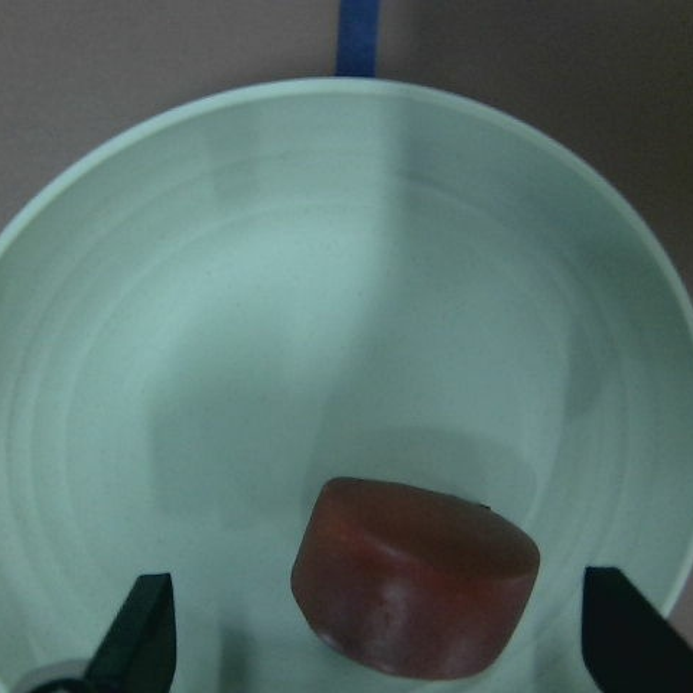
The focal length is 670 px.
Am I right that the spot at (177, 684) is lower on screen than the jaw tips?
yep
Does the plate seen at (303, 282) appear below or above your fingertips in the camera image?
above
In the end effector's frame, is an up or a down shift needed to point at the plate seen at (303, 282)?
up
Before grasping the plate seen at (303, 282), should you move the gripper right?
nope
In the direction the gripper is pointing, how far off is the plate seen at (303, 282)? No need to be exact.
0.02 m
